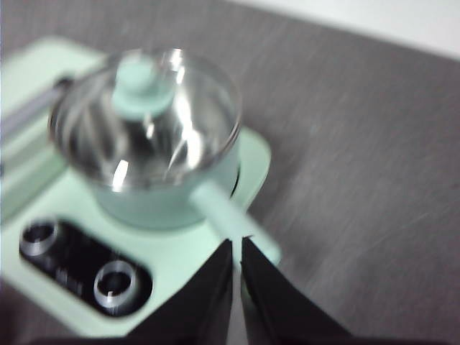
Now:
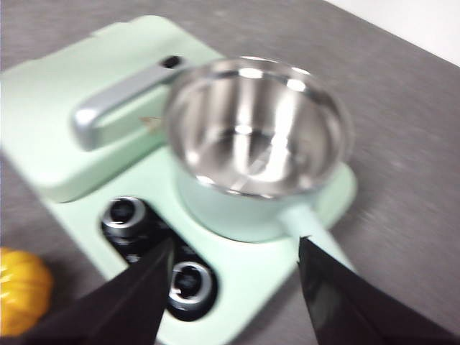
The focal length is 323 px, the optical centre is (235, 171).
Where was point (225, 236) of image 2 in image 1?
[153, 228]
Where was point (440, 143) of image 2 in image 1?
[350, 101]
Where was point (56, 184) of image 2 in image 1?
out of view
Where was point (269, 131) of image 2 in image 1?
[176, 124]
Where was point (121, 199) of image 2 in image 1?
[37, 223]
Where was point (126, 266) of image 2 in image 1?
[57, 283]
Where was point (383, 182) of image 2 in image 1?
[304, 147]
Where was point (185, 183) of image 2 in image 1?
[94, 188]
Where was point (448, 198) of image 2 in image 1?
[364, 148]
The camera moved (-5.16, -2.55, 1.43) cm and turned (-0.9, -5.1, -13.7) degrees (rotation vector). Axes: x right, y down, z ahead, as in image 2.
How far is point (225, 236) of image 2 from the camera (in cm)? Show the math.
In image 1: (153, 228)
Lens distortion: small
With the camera's turn undone = (153, 228) rotated by (0.9, 5.1, 13.7) degrees = (173, 205)
Shift in x = 173 - 225 = -52 px
Pixels from centre = 173 - 235 = -62 px
Depth = (focal length · move right - pixels from centre · move ahead) / shift = (323 · (-5.16) - (-62) · 1.43) / (-52) = (-1666.68 - (-88.66)) / (-52) = -1578.02 / (-52) = 30.3 cm
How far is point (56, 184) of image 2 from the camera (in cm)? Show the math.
In image 1: out of view, so can't triangulate
Depth by eye ≈ 28.9 cm
